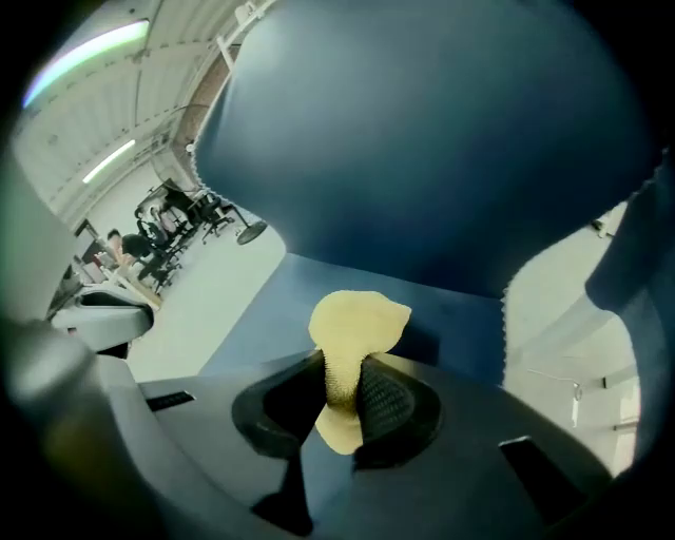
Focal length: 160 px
Q1. Out of pixel x=244, y=344 and the cloth at x=353, y=327, which is closer in?
A1. the cloth at x=353, y=327

Q2. Can you tell how far pixel x=412, y=266 is from the camera, in centimetres?
A2. 18.4 centimetres

Q3. How far does the camera sit from pixel x=204, y=294, in centimetres?
A3. 120.6 centimetres

Q4. What's the distance to pixel x=220, y=370 from the camera position, in centimetres?
A4. 19.9 centimetres

